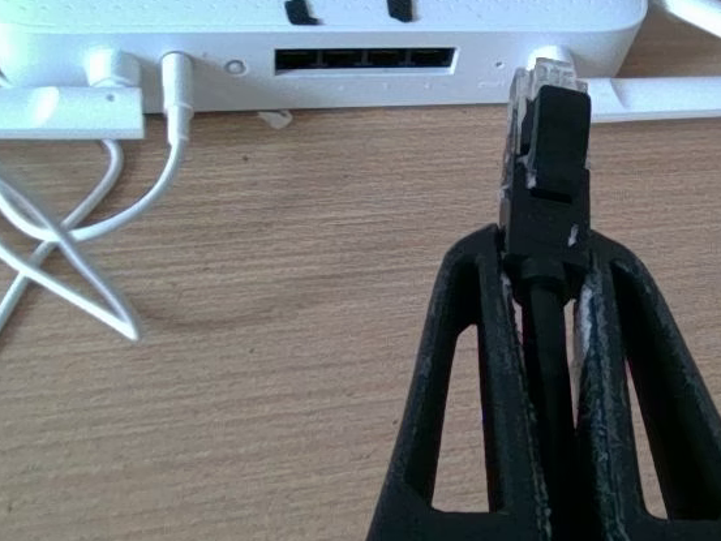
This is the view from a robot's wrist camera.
ok so point (662, 366) and point (224, 475), which one is further away from the camera in this shot
Options: point (662, 366) | point (224, 475)
point (224, 475)
ok so point (483, 43) and point (129, 417), which one is further away from the camera in this shot
Options: point (129, 417) | point (483, 43)
point (483, 43)
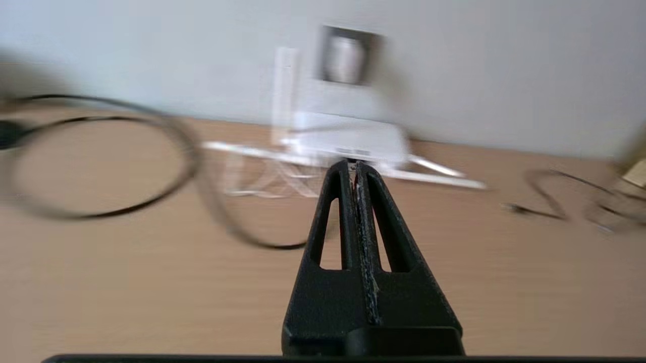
ok so the router at (347, 141) and point (620, 137), which one is further away from the camera in this shot
Options: point (620, 137) | the router at (347, 141)
point (620, 137)
ok so point (268, 228) and point (156, 260), which one is further away from the camera in this shot
Options: point (156, 260) | point (268, 228)
point (268, 228)
